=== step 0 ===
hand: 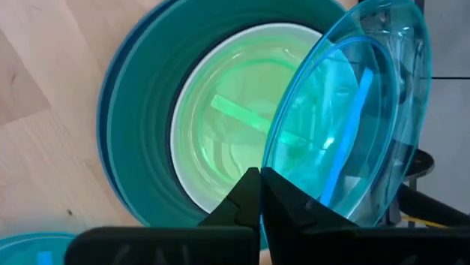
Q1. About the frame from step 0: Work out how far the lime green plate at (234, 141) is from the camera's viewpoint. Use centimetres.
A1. 22

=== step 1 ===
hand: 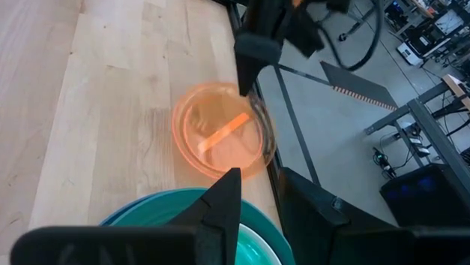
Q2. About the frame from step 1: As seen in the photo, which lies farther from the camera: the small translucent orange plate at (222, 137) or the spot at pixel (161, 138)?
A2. small translucent orange plate at (222, 137)

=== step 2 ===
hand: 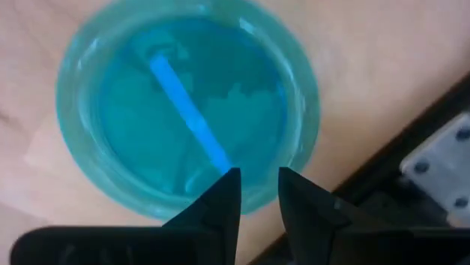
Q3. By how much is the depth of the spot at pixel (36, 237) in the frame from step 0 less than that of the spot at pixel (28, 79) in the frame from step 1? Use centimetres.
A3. 6

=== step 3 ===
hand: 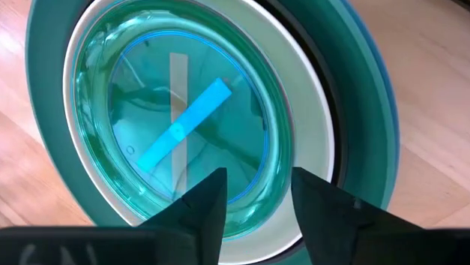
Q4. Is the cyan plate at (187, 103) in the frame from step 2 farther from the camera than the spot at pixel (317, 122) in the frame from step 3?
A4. yes

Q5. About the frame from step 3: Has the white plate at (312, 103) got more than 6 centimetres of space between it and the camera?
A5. yes

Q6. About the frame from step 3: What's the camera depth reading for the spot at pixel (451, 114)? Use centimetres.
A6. 12

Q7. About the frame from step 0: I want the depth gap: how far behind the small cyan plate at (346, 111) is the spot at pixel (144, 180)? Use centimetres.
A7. 5

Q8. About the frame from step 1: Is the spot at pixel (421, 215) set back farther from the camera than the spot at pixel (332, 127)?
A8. no

